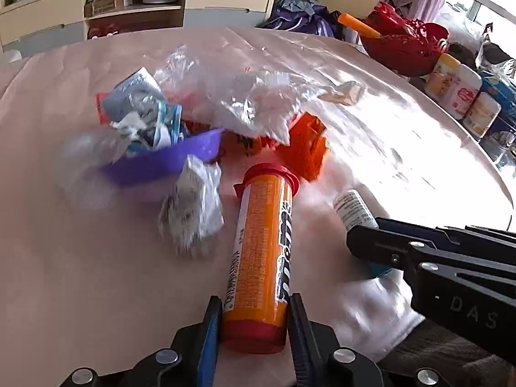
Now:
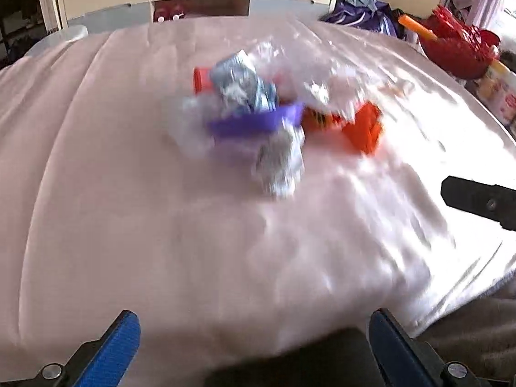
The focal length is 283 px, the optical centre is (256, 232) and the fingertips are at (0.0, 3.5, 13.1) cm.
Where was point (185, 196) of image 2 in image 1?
[85, 267]
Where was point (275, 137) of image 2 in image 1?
[181, 180]
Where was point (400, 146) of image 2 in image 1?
[350, 163]
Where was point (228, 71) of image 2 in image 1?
[126, 96]
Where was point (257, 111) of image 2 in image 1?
[155, 147]
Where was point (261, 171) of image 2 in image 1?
[169, 227]
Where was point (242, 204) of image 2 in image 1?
[152, 271]
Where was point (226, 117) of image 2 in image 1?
[118, 159]
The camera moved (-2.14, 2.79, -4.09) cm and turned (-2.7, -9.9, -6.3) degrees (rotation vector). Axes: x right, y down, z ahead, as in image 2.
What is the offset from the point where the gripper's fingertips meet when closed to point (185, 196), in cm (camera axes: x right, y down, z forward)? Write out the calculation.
Same point in image 1: (85, 267)
Lens distortion: too large to triangulate
Estimated depth ≈ 17.9 cm
Right of the camera ≈ -4.7 cm
Down from the camera ≈ -2.3 cm
From the fingertips = (right, down, depth) - fingertips = (-4.7, -2.3, 17.9) - (0.0, 3.5, 13.1) = (-4.7, -5.8, 4.8) cm
If I closed now, would that point be between the fingertips? no
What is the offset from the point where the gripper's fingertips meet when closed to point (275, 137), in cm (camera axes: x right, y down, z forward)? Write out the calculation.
Same point in image 1: (181, 180)
Lens distortion: too large to triangulate
Estimated depth ≈ 16.8 cm
Right of the camera ≈ 1.2 cm
Down from the camera ≈ -6.0 cm
From the fingertips = (right, down, depth) - fingertips = (1.2, -6.0, 16.8) - (0.0, 3.5, 13.1) = (1.2, -9.5, 3.7) cm
If I closed now, would that point be between the fingertips? no
